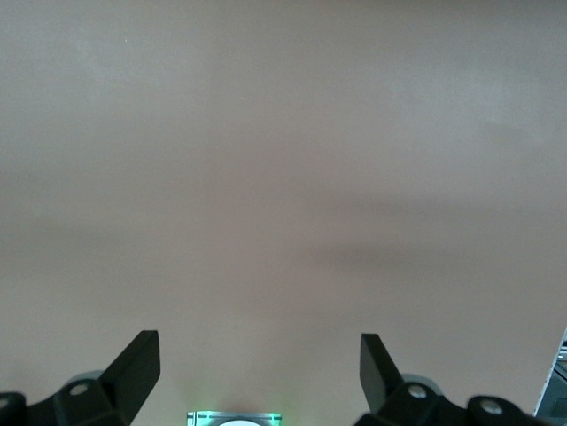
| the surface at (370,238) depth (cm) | 62.4 |
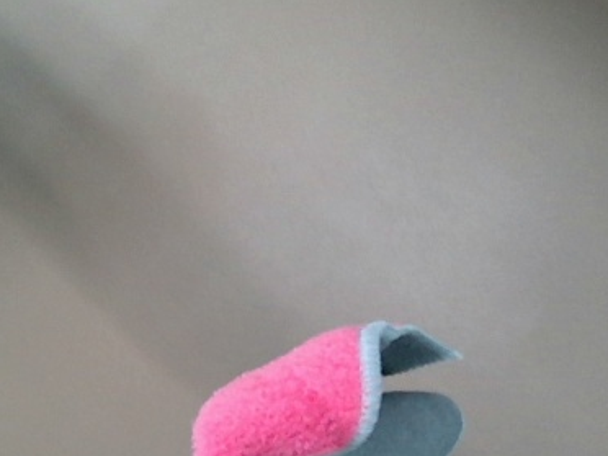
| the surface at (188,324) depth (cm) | 54.9 |
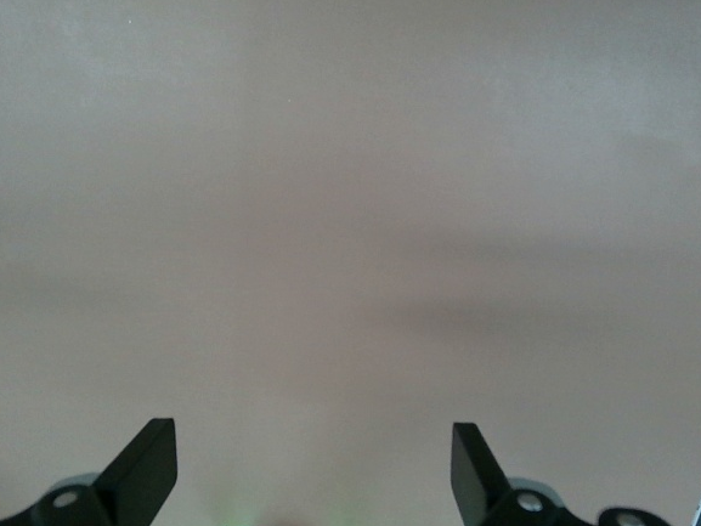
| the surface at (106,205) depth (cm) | 56.0 |
